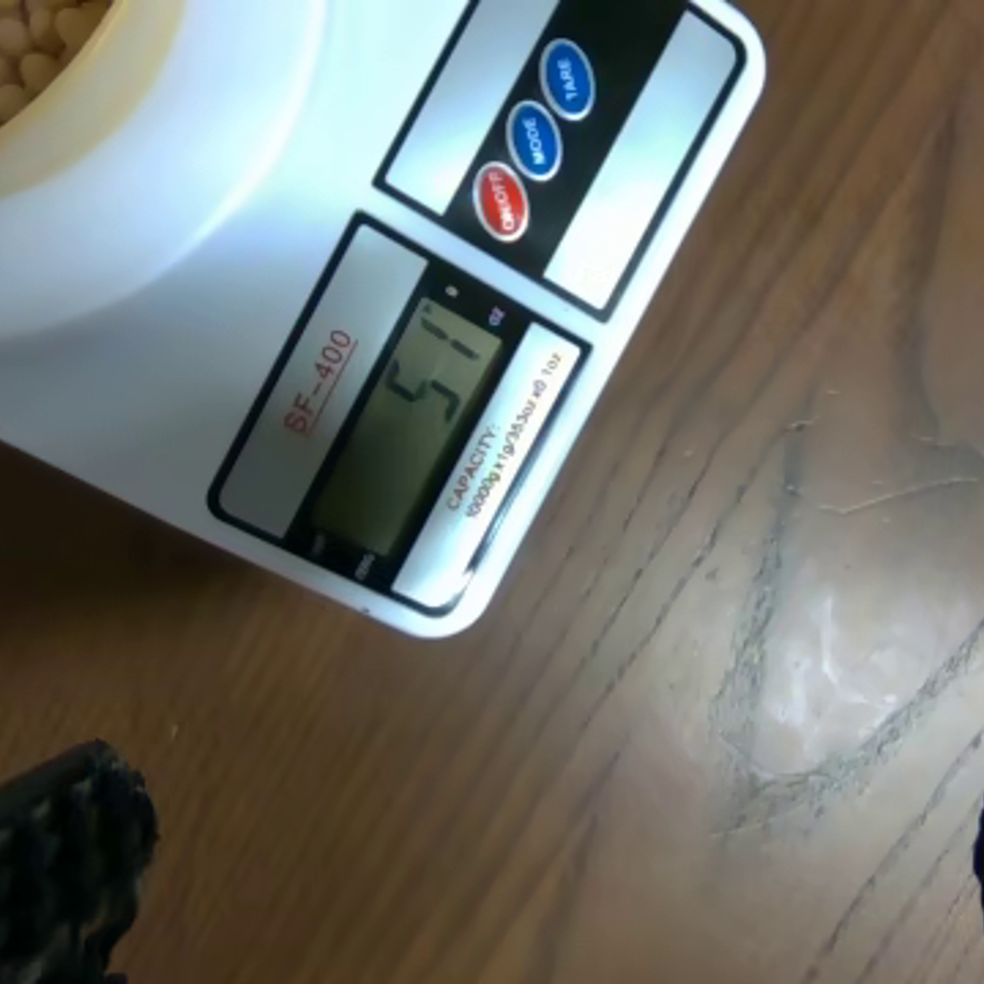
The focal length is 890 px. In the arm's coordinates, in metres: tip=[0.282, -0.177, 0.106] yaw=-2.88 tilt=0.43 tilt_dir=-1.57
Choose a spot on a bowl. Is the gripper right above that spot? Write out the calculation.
Bowl: pixel (23, 148)
Spot straight below the gripper: (510, 615)
Gap right in the picture ≈ -0.074 m
Gap up in the picture ≈ 0.081 m
Picture right, in the arm's axes = (cos(yaw), sin(yaw)) = (cos(-2.88), sin(-2.88)) = (-0.966, -0.259)
Picture up, in the arm's axes = (-sin(yaw), cos(yaw)) = (0.259, -0.966)
Move = gap right * picture right + gap up * picture up = -0.074 * (-0.966, -0.259) + 0.081 * (0.259, -0.966) = (0.092, -0.059) m
Target = tip + move = (0.282, -0.177) + (0.092, -0.059) = (0.374, -0.236) m
Distance to move = sqrt(0.092^2 + (-0.059)^2) = 0.109 m
Lined up (within 0.02 m)? 0.109 >= 0.02, so no
